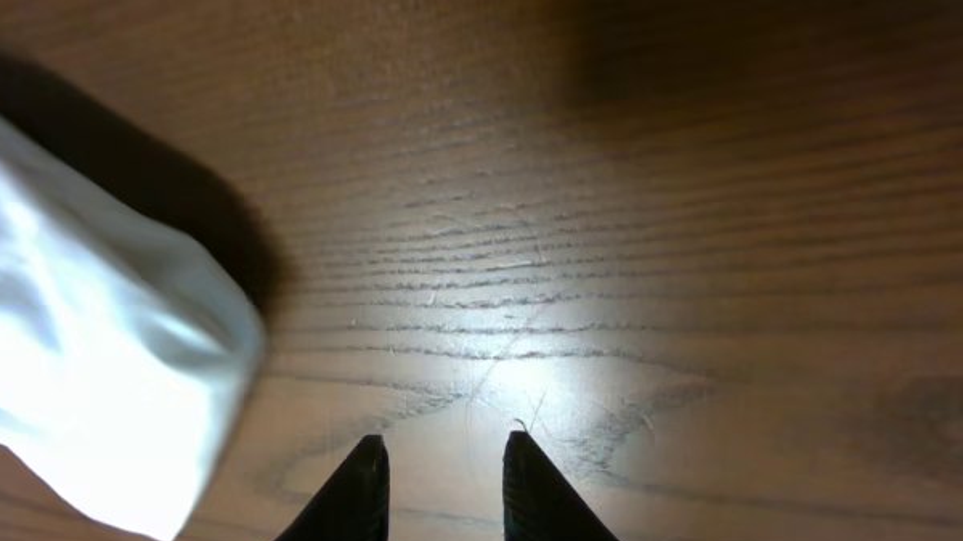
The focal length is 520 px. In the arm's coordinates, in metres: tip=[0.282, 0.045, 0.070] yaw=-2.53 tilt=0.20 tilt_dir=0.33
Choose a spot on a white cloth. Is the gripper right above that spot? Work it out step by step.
White cloth: pixel (101, 333)
Going straight down, the gripper lands at: (494, 298)
Error right in the picture ≈ -0.119 m
Error up in the picture ≈ -0.007 m
Picture right, in the arm's axes = (cos(yaw), sin(yaw)) = (cos(-2.53), sin(-2.53)) = (-0.819, -0.574)
Picture up, in the arm's axes = (-sin(yaw), cos(yaw)) = (0.574, -0.819)
Move = error right × picture right + error up × picture up = -0.119 × (-0.819, -0.574) + (-0.007) × (0.574, -0.819) = (0.093, 0.074) m
New position = tip + move = (0.282, 0.045) + (0.093, 0.074) = (0.375, 0.119) m
Distance to move = √(0.093² + 0.074²) = 0.119 m
Lined up (within 0.02 m)? 0.119 ≥ 0.02, so no
